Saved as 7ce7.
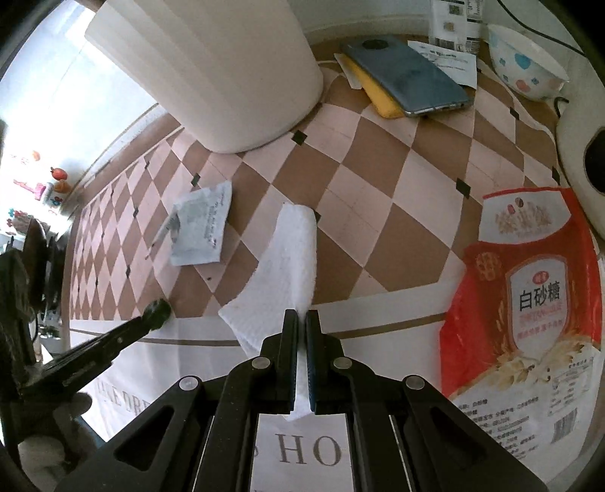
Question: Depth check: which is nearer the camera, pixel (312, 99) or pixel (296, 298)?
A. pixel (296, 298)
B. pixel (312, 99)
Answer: A. pixel (296, 298)

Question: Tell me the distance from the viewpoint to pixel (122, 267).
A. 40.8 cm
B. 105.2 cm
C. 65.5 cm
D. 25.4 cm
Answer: D. 25.4 cm

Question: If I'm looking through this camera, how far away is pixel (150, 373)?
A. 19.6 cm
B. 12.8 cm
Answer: A. 19.6 cm

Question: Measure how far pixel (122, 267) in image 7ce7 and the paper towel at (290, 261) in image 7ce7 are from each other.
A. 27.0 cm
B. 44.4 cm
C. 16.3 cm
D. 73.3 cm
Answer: A. 27.0 cm

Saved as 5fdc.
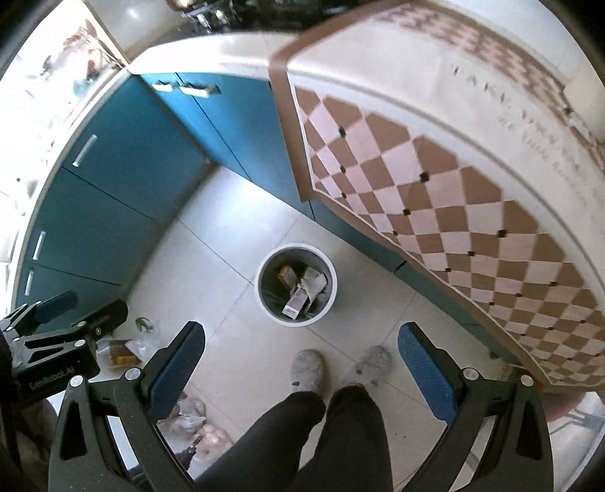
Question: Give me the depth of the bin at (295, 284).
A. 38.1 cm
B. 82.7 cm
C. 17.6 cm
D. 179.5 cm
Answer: B. 82.7 cm

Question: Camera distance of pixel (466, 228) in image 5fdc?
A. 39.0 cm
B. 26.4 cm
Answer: B. 26.4 cm

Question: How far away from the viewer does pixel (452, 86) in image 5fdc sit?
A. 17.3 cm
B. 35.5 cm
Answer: A. 17.3 cm

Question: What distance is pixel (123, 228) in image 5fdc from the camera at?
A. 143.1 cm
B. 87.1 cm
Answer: B. 87.1 cm

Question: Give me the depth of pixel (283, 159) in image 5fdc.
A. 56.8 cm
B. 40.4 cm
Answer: A. 56.8 cm

